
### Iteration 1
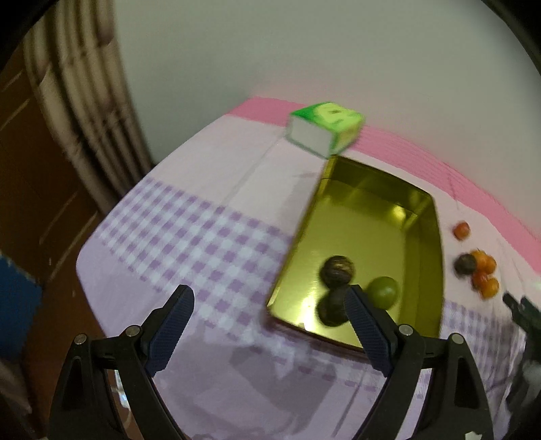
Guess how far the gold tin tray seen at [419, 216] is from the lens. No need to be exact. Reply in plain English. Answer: The distance between the lens and the gold tin tray seen at [419, 216] is 27cm.
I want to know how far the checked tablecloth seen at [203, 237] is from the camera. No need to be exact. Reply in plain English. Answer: From where the picture was taken, the checked tablecloth seen at [203, 237] is about 25cm away.
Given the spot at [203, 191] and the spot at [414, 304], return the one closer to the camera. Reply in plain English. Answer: Of the spot at [203, 191] and the spot at [414, 304], the lower depth value goes to the spot at [414, 304].

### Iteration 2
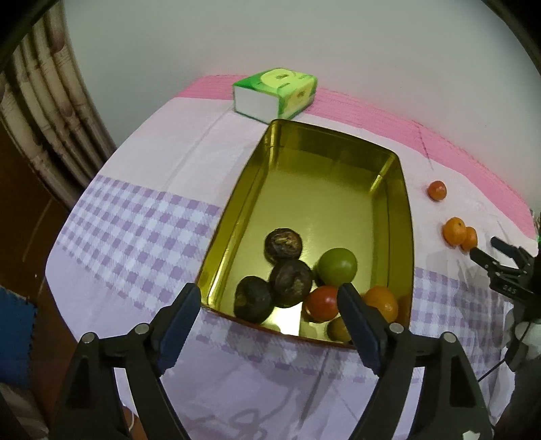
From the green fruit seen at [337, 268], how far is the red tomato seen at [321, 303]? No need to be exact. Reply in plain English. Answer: The green fruit seen at [337, 268] and the red tomato seen at [321, 303] sit about 3cm from each other.
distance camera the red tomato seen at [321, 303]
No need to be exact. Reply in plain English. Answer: The z-distance from the camera to the red tomato seen at [321, 303] is 16cm.
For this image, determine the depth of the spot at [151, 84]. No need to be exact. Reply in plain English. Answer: The spot at [151, 84] sits 49cm from the camera.

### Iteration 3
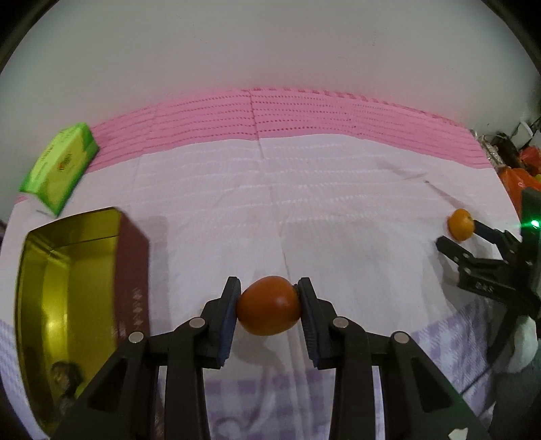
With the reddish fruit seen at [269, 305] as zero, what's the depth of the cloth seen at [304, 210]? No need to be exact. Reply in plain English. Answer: The distance from the camera to the cloth seen at [304, 210] minus the distance to the reddish fruit seen at [269, 305] comes out to 9cm.

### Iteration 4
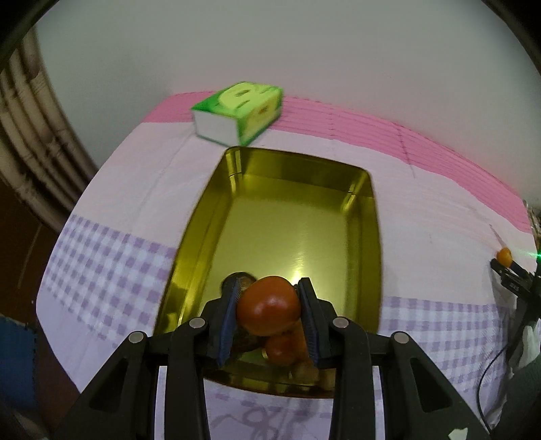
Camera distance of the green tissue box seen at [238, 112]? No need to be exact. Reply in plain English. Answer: The green tissue box seen at [238, 112] sits 26cm from the camera.
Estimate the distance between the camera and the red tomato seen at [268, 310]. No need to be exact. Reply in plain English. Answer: The picture puts the red tomato seen at [268, 310] at a depth of 9cm.
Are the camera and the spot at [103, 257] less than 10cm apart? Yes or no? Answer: no
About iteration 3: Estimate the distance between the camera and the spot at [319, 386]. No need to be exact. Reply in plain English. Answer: The spot at [319, 386] sits 12cm from the camera.
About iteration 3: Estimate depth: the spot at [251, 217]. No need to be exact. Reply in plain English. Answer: From where the picture was taken, the spot at [251, 217] is about 18cm away.

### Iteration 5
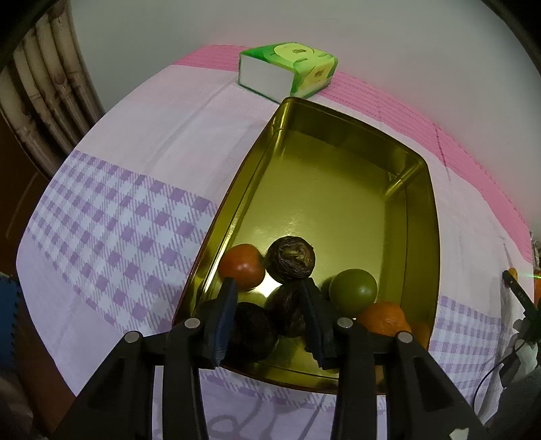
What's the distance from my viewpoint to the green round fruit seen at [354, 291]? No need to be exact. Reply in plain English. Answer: In camera coordinates, the green round fruit seen at [354, 291] has a depth of 13cm.
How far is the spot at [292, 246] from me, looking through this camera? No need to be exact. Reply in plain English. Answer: The camera depth at the spot at [292, 246] is 15cm.
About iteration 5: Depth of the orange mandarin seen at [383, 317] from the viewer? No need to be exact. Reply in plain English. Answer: Measured from the camera, the orange mandarin seen at [383, 317] is 11cm away.
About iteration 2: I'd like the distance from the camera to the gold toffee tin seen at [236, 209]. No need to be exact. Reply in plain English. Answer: The gold toffee tin seen at [236, 209] is at a depth of 20cm.
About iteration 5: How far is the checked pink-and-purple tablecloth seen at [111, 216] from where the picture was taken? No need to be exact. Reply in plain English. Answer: The checked pink-and-purple tablecloth seen at [111, 216] sits 16cm from the camera.
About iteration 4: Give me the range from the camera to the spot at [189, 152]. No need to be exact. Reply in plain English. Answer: The distance from the camera to the spot at [189, 152] is 30cm.
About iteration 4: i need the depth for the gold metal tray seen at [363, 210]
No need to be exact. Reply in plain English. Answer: The gold metal tray seen at [363, 210] sits 23cm from the camera.
